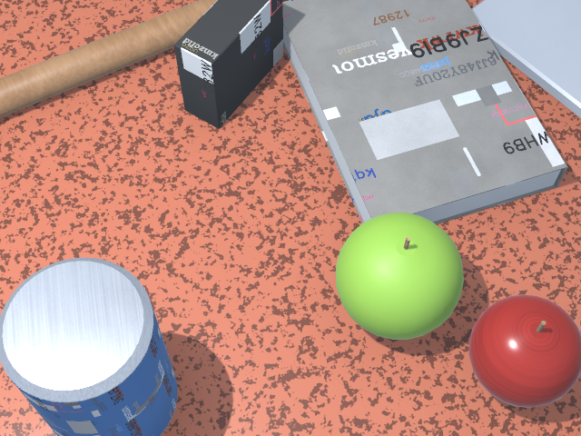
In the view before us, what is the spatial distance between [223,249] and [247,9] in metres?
0.16

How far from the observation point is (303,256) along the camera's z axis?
542 millimetres

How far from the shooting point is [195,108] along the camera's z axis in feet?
1.93

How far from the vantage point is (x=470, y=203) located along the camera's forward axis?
21.61 inches

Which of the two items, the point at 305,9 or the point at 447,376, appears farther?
the point at 305,9

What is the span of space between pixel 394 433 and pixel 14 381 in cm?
21.5

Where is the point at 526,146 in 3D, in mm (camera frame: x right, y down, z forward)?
(155, -47, 555)

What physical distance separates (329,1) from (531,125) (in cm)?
17.4

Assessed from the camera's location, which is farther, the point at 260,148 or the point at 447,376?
the point at 260,148

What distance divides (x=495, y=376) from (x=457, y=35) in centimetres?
26.0

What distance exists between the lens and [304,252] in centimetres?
54.3

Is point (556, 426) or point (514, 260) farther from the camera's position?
point (514, 260)

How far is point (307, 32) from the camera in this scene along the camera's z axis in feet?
1.99

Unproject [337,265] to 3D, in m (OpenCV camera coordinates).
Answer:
(0.027, 0.028, 0.493)

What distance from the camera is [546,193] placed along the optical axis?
0.57m

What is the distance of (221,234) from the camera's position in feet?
1.80

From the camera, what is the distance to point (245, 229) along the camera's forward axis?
21.72 inches
